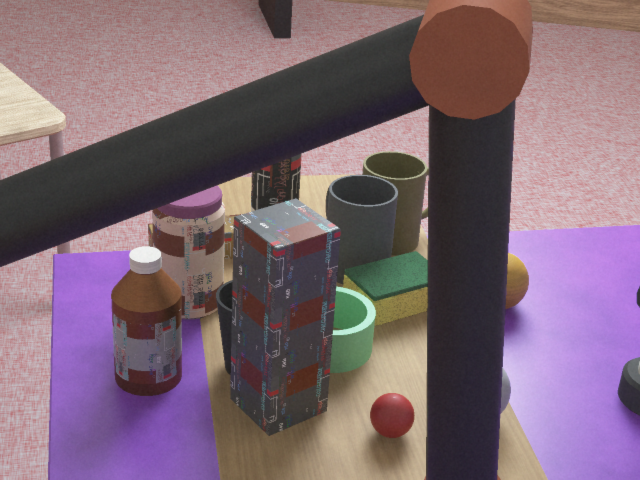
(1) is the point at x=346, y=159 further away than 5000 millimetres from cam
Solution: no
(2) Is the jar at x=193, y=248 more in the foreground than the point at x=415, y=233?
Solution: yes
(3) Which sits closer to the camera, the point at x=134, y=237 or the box at x=282, y=313, in this frame?
Solution: the box at x=282, y=313
(4) Is the point at x=167, y=107 or is the bottle at x=147, y=326 the farther one from the camera?
Solution: the point at x=167, y=107
(5) Report the depth value at the ball at x=392, y=415. No need to be exact.
Solution: approx. 1025 millimetres
(6) If I'm looking through this camera, how far away is the point at x=396, y=165? No need to be exact.
Solution: approx. 1372 millimetres
(7) Looking at this photo, what's the depth of the point at x=167, y=453? No need to be exact.
Solution: approx. 1014 millimetres
